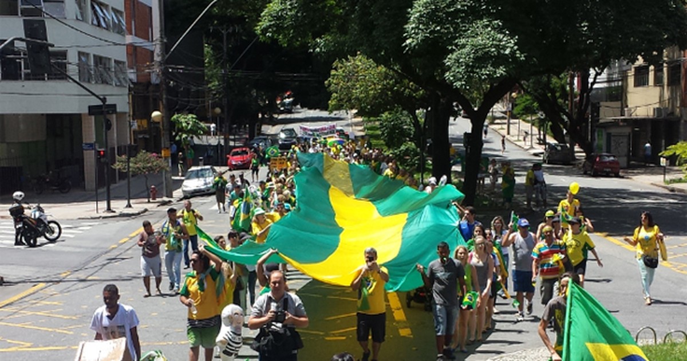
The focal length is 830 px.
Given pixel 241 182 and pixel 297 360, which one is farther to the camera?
pixel 241 182

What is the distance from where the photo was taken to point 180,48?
6512 cm

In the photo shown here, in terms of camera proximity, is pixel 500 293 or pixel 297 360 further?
pixel 500 293

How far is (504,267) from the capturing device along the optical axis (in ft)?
42.7

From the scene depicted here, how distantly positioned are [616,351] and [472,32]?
17.3 metres

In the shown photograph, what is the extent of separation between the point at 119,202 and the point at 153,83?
61.9ft

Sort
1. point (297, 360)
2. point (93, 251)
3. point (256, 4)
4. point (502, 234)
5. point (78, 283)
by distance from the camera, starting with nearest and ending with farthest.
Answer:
point (297, 360)
point (502, 234)
point (78, 283)
point (93, 251)
point (256, 4)

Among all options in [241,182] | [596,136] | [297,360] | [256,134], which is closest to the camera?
[297,360]

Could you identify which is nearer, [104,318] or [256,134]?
[104,318]

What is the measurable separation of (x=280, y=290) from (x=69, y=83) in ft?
111

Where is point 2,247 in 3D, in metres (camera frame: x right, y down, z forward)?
(-9.69, 1.90, 23.59)

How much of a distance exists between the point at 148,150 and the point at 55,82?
1956 centimetres

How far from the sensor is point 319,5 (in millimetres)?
28984

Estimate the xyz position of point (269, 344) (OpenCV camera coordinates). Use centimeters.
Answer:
(-72, 158, 803)

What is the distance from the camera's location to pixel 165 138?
3744cm

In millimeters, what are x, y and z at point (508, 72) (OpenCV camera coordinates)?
(4569, -2985, 22969)

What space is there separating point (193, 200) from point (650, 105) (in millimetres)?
29415

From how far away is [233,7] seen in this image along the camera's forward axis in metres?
56.4

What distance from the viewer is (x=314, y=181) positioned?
20.5m

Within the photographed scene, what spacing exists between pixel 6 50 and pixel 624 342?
80.7ft

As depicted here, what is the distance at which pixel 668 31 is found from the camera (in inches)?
979

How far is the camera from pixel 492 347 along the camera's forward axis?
11.6 meters

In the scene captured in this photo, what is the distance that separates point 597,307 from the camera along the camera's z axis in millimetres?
7441
